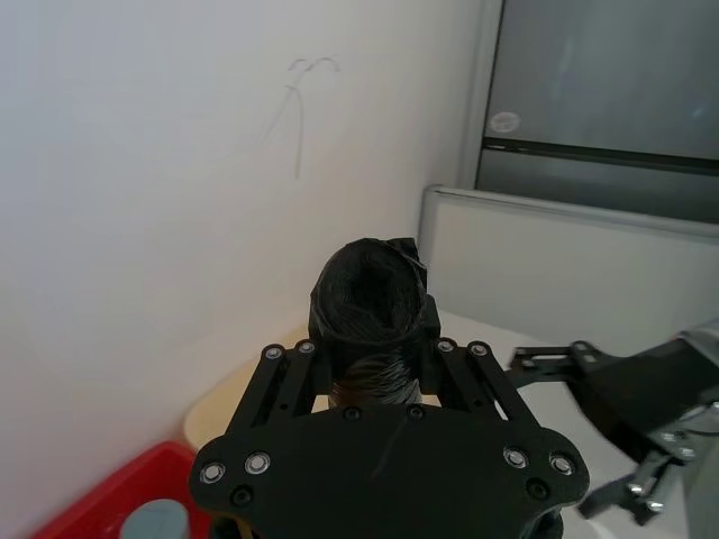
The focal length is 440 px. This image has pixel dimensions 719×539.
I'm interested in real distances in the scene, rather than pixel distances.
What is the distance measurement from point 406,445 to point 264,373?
2.40 inches

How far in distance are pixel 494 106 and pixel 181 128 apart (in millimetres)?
1011

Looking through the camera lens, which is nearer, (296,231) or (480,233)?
(296,231)

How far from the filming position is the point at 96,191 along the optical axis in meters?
0.354

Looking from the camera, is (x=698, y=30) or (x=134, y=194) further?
(x=698, y=30)

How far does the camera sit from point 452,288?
3.513 ft

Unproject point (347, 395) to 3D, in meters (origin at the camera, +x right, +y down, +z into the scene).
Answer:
(-0.004, 0.047, 0.167)

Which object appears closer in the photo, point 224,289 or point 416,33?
point 224,289

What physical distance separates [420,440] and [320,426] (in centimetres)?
2.6

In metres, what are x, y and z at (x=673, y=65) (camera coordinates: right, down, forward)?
(0.727, -0.474, 1.010)

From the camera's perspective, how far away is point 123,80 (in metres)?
0.346

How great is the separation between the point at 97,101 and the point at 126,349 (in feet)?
0.735

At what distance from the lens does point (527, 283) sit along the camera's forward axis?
984 mm

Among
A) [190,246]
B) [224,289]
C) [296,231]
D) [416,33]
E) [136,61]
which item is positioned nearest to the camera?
[136,61]

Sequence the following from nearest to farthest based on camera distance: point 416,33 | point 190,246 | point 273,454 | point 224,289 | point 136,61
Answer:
1. point 273,454
2. point 136,61
3. point 190,246
4. point 224,289
5. point 416,33

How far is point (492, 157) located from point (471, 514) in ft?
4.156

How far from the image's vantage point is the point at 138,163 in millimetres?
380

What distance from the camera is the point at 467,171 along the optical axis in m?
1.269

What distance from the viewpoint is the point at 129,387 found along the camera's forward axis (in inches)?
17.12

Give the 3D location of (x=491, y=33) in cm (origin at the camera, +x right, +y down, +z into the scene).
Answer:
(33.9, -60.6, 111.7)

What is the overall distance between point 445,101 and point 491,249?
35.8 cm

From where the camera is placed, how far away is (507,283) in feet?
3.298

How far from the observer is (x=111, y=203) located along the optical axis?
369mm
